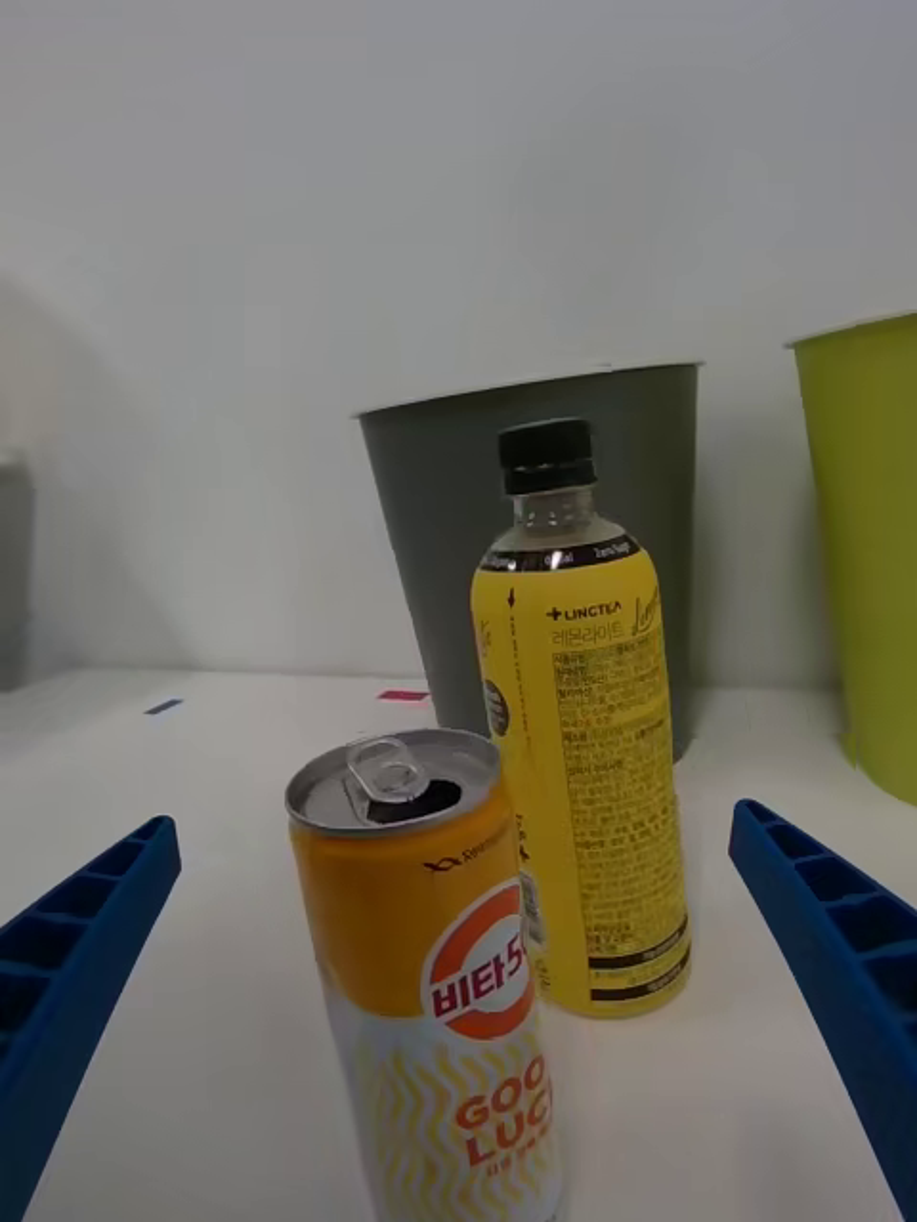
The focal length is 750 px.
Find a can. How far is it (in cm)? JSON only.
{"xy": [430, 953], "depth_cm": 15.8}
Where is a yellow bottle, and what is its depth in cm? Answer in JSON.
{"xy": [579, 755], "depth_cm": 23.7}
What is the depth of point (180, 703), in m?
0.72
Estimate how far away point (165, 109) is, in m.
0.64
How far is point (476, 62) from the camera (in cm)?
50.6
